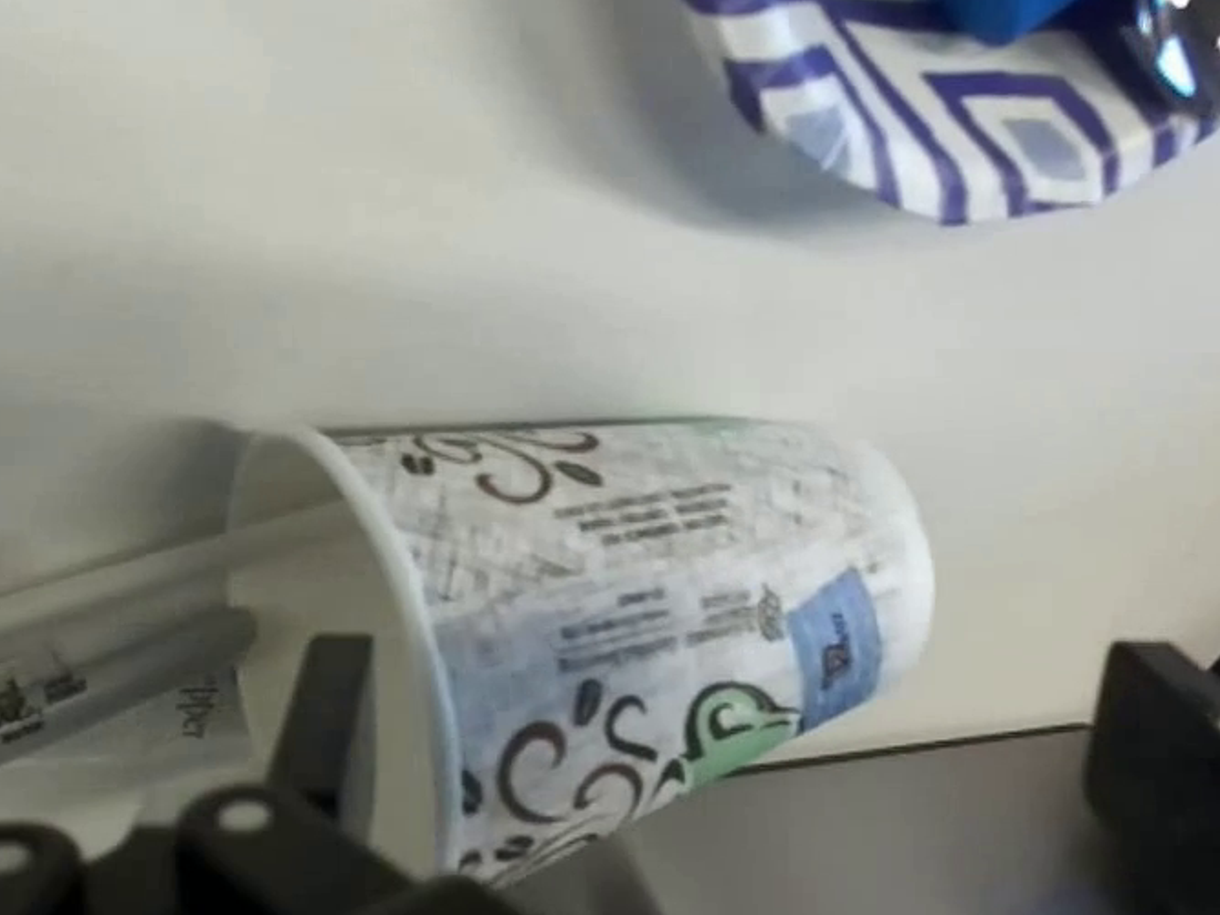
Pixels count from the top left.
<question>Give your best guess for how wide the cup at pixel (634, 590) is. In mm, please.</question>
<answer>72 mm</answer>
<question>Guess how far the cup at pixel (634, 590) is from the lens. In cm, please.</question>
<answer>21.5 cm</answer>
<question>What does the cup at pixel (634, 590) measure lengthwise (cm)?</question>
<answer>13.2 cm</answer>
